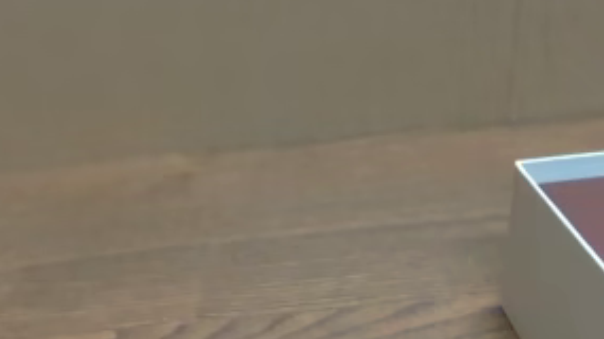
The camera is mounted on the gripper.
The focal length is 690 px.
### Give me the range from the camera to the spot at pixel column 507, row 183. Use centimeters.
53 centimeters.

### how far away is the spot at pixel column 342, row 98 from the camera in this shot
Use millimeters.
612 millimeters.

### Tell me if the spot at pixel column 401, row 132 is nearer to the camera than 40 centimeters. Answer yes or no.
No.

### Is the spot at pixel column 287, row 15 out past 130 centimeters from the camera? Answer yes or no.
No.

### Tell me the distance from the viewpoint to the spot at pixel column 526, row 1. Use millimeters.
589 millimeters.

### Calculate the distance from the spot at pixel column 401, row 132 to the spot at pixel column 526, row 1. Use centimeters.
15 centimeters.

